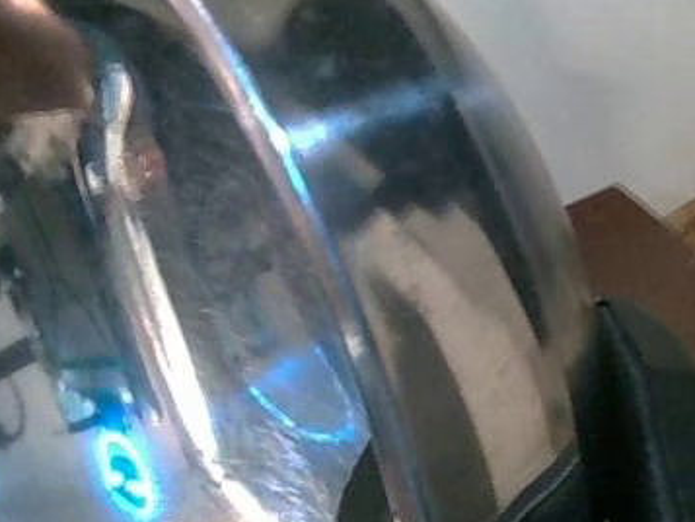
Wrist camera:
how far away is pixel (201, 236) from the camera in this shot
A rough figure will do.
0.16 m.

How far off is pixel (291, 521) from whoever took this picture? A rough figure will do.
0.17 m.

Work out how far pixel (189, 263) is from the camera's viewpoint. A rough figure will do.
0.16 m.

Which of these two is further from the camera: pixel (279, 256), pixel (491, 437)?
Pixel (279, 256).

Is pixel (73, 119) at a shallower depth than pixel (41, 410)?
Yes.

Please give distance of pixel (73, 119) from pixel (491, 437). A rough figure will do.
0.12 m.

